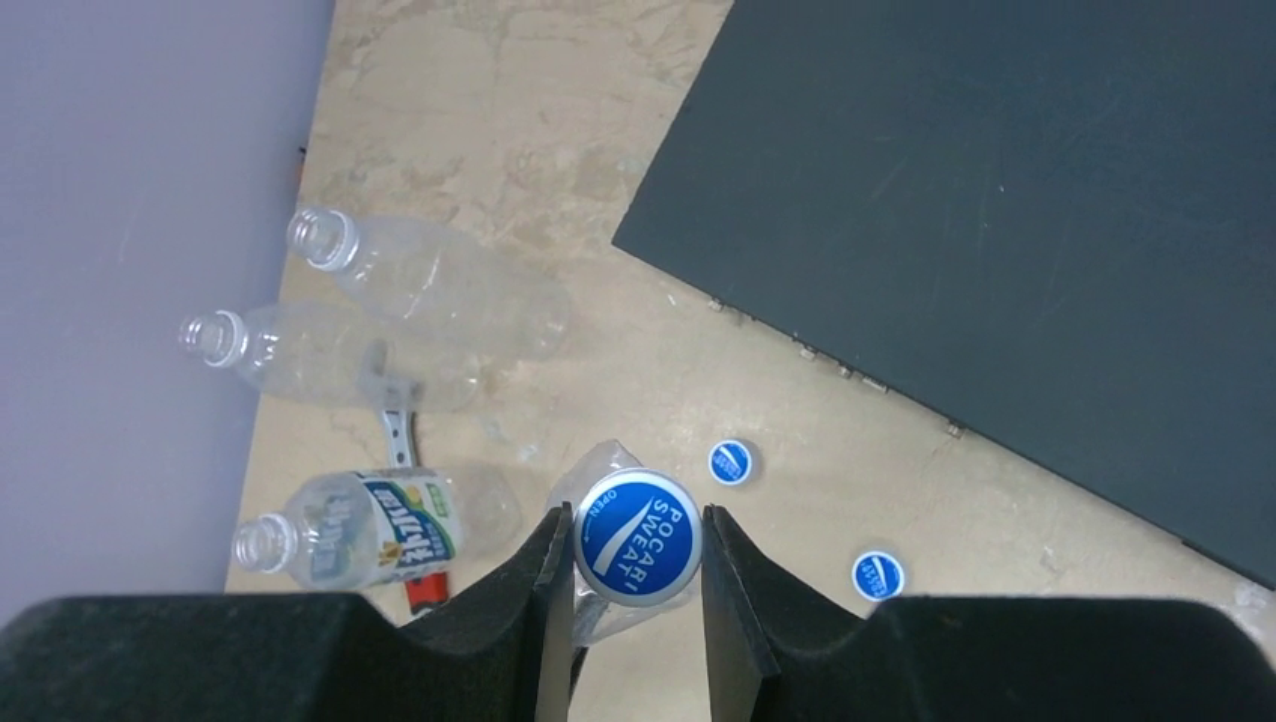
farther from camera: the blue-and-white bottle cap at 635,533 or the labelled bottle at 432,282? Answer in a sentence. It would be the labelled bottle.
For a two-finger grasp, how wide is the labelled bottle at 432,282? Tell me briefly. Somewhere near 6.3 cm.
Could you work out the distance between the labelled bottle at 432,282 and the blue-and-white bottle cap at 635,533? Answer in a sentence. It comes to 28.3 cm.
